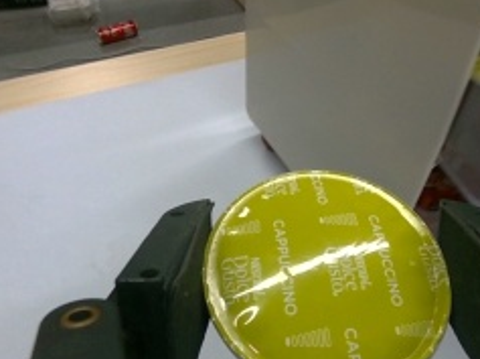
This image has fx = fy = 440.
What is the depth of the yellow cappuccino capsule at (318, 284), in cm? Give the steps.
Real span ≈ 4.9 cm
Edge pixels: (205, 284), (448, 284)
Span in the image = 448 - 205 = 243 px
Depth = focal length · real span / span in the image = 440 · 4.9 / 243 = 8.9 cm
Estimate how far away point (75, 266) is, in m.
0.247
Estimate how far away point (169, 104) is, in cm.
34.9
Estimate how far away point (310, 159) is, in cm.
24.9
